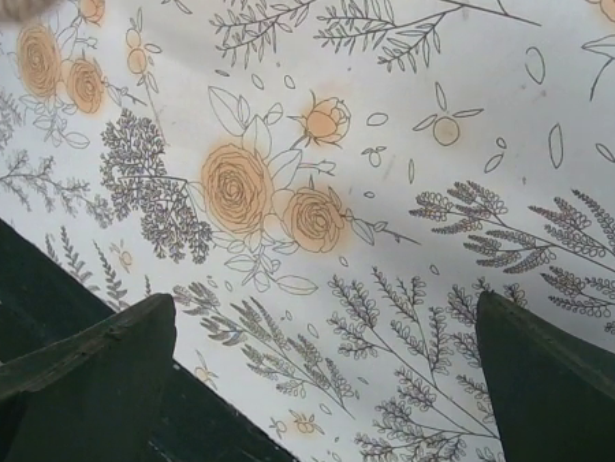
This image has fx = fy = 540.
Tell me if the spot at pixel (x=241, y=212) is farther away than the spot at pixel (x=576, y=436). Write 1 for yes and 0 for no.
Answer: 1
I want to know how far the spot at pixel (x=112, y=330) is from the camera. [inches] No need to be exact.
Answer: 4
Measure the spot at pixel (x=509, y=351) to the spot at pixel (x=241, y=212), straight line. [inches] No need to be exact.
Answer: 6
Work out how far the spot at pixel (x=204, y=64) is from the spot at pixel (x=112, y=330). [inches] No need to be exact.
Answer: 6
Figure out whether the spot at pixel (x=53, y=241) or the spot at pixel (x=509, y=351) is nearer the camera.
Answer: spot at pixel (x=509, y=351)
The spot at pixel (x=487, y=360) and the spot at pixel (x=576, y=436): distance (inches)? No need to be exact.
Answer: 2
